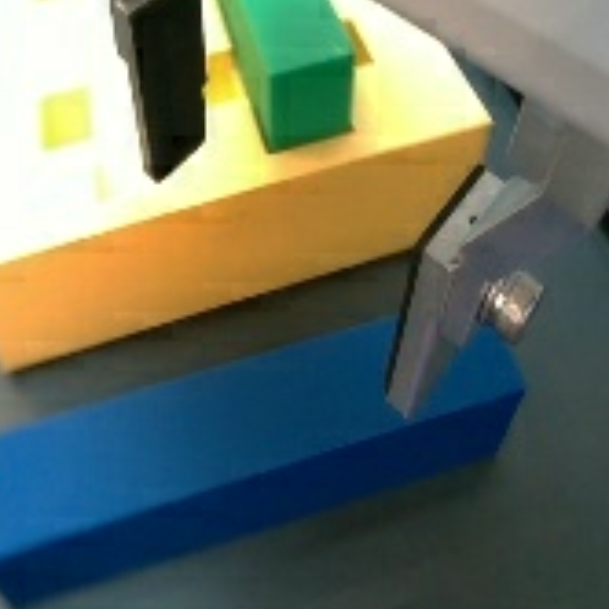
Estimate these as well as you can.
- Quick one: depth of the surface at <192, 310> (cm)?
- about 26.7 cm
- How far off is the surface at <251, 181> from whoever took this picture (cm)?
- about 24.0 cm
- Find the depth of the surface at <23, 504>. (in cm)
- about 18.3 cm
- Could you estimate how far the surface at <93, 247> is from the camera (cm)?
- about 22.7 cm
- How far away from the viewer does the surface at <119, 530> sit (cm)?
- about 18.7 cm
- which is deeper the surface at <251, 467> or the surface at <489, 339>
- the surface at <489, 339>
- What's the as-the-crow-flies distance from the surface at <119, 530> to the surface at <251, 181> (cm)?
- about 11.7 cm
